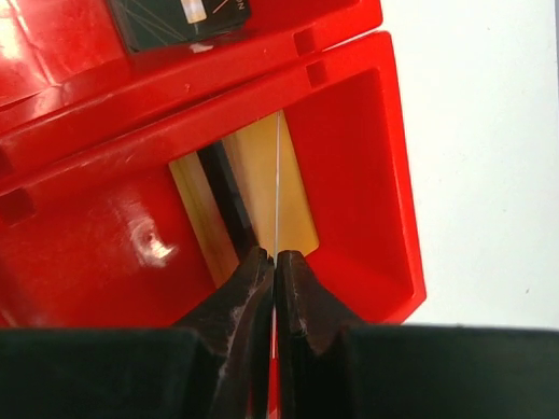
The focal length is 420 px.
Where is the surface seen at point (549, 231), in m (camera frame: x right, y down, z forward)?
(0.276, 0.022, 0.426)

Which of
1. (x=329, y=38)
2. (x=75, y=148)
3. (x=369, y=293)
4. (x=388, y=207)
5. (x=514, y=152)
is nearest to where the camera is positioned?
(x=75, y=148)

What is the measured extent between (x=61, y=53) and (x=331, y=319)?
0.142 m

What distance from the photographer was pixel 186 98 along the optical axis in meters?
0.112

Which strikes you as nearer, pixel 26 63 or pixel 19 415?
pixel 19 415

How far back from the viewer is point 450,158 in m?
0.308

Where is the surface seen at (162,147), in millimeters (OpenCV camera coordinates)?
(-31, -16, 110)

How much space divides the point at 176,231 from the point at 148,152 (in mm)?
93

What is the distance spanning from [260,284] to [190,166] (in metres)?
0.097

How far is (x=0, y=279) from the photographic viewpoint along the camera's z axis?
16.4cm

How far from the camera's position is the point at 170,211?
19.4 cm

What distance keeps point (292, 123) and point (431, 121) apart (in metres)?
0.130

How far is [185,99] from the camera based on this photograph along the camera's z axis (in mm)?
112

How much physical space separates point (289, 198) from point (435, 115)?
137mm

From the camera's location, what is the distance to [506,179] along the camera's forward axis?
35.6 centimetres

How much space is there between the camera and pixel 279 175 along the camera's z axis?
211 mm

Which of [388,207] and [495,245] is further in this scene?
[495,245]

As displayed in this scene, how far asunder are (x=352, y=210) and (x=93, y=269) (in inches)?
4.61

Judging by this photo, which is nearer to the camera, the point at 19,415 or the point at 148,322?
the point at 19,415

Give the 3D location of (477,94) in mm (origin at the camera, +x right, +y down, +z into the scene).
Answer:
(146, -85, 307)

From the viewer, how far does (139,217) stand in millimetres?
187

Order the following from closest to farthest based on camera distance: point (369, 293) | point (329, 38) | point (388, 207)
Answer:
point (329, 38)
point (388, 207)
point (369, 293)

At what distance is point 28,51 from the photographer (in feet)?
0.494
